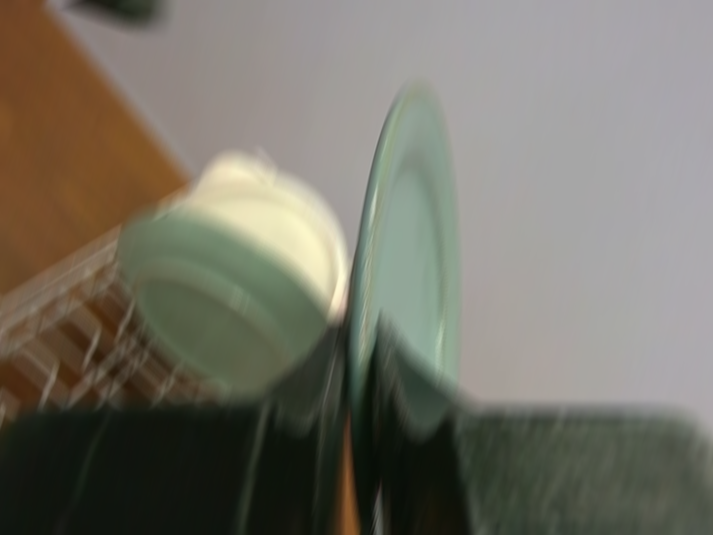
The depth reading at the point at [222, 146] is 54.9 cm.
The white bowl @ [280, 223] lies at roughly 41.9 cm from the camera.
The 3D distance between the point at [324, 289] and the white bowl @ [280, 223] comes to 7.7 cm.
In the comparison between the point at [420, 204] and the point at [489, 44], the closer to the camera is the point at [420, 204].
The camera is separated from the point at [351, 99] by 48.5 cm.
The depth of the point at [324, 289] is 43.4 cm.
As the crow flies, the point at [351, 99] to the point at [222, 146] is 18.0 cm.
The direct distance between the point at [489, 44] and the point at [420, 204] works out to 30.0 cm.
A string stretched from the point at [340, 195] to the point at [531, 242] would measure 23.4 cm.
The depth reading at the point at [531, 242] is 50.6 cm.
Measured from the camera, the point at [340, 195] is 54.0 cm away.
